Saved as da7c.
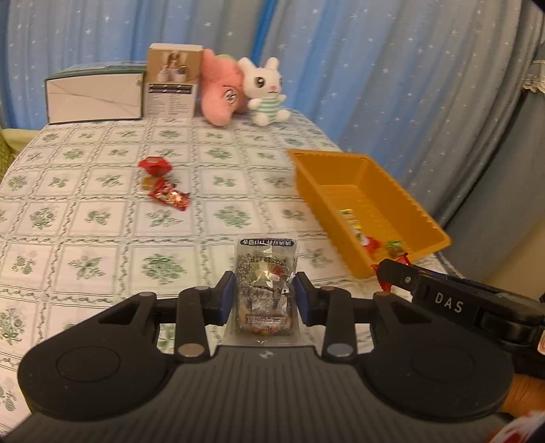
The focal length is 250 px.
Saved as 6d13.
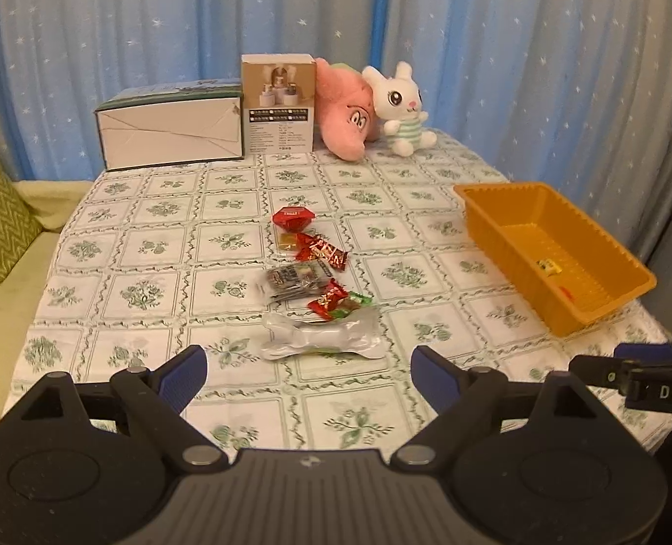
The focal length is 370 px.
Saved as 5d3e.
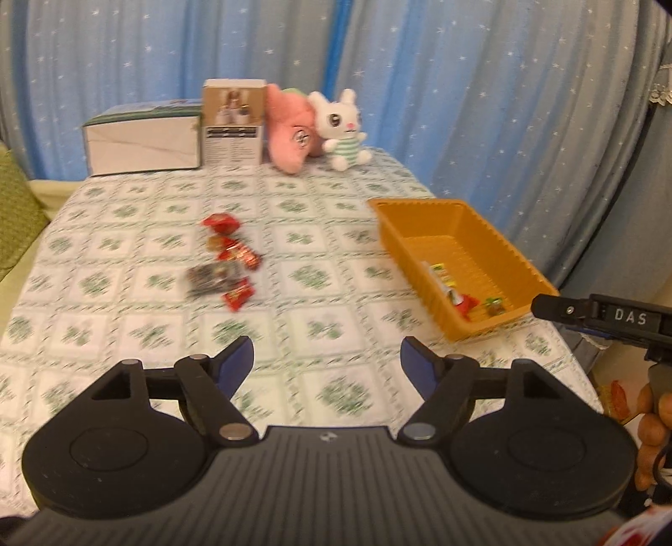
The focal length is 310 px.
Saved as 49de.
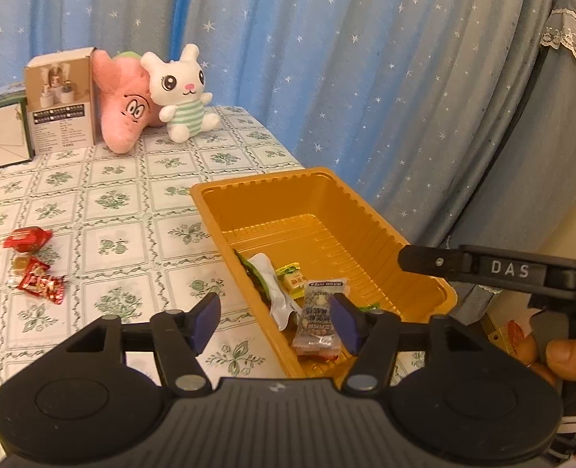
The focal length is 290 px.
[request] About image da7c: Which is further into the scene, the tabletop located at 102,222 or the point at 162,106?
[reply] the point at 162,106
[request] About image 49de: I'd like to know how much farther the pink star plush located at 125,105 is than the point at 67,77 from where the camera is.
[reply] 10.1 cm
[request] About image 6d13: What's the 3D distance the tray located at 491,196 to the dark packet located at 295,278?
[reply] 33.2 cm
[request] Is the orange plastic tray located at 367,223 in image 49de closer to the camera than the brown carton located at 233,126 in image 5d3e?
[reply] yes
